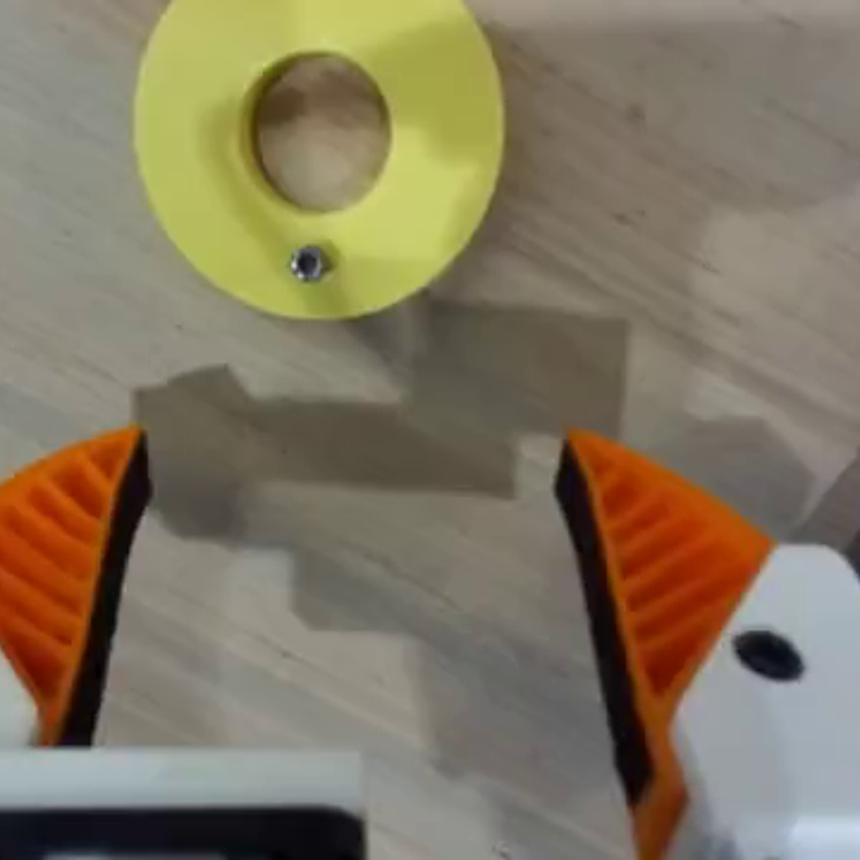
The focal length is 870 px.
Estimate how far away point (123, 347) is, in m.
0.249
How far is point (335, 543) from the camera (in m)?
0.259
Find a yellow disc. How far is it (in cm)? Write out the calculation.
Location: (385, 240)
Endpoints: (139, 160), (500, 160)
Size in pixels = 500 - 139 = 361 px
Real size: about 8.8 cm
Distance from the camera = focal length * real size / size in pixels = 870 * 8.8 / 361 = 21.2 cm
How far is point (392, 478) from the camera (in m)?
0.250
